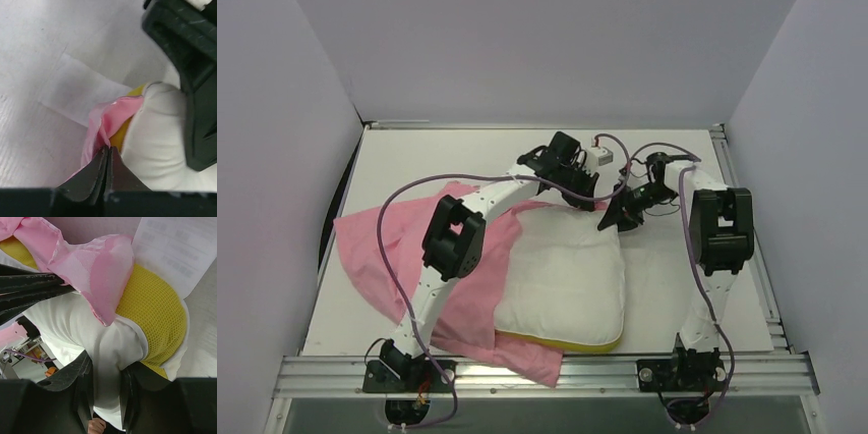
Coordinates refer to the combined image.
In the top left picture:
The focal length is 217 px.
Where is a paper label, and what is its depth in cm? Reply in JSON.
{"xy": [82, 90], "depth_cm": 20.5}
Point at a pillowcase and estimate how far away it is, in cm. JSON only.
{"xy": [106, 123], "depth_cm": 15.0}
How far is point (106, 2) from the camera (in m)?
0.205
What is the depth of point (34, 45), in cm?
18.6
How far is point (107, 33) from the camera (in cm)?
20.9
